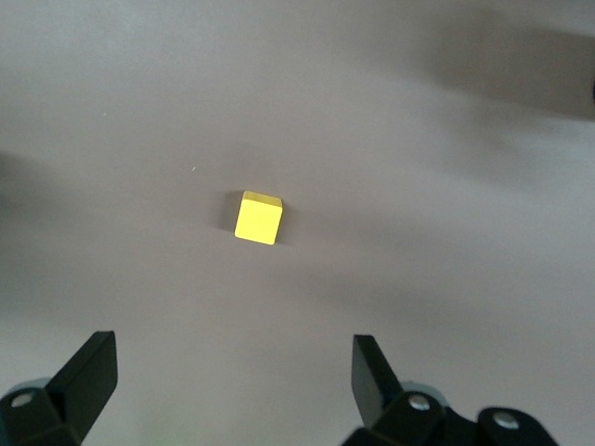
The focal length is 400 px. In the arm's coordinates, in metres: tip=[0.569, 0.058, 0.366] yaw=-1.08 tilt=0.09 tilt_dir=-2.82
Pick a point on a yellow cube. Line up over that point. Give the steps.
Yellow cube: pixel (260, 211)
Going straight down, the gripper lands at: (257, 186)
Offset right in the picture ≈ 0.004 m
Offset up in the picture ≈ -0.022 m
Picture right, in the arm's axes = (cos(yaw), sin(yaw)) = (cos(-1.08), sin(-1.08)) = (0.471, -0.882)
Picture up, in the arm's axes = (-sin(yaw), cos(yaw)) = (0.882, 0.471)
Move = offset right × picture right + offset up × picture up = 0.004 × (0.471, -0.882) + (-0.022) × (0.882, 0.471) = (-0.018, -0.014) m
Goal = tip + move = (0.569, 0.058) + (-0.018, -0.014) = (0.551, 0.044) m
Distance to move = √((-0.018)² + (-0.014)²) = 0.023 m
Already lined up (within 0.02 m)? 0.023 ≥ 0.02, so no
